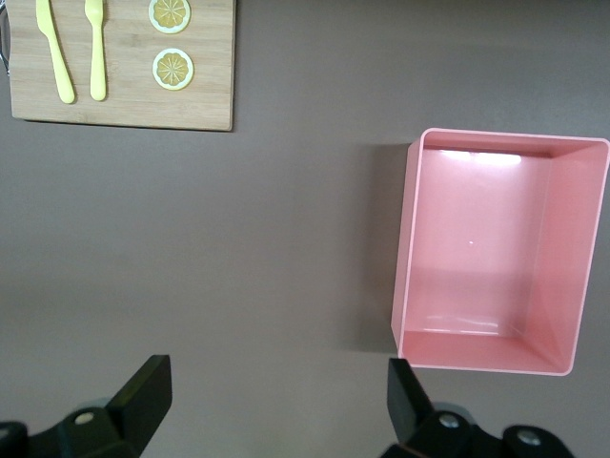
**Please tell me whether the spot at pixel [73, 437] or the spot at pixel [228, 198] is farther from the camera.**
the spot at pixel [228, 198]

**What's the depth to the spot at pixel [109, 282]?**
around 60.7 centimeters

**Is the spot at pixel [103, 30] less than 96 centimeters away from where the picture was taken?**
yes

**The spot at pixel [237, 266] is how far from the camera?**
around 59.9 centimeters

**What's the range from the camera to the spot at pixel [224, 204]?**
around 58.5 centimeters

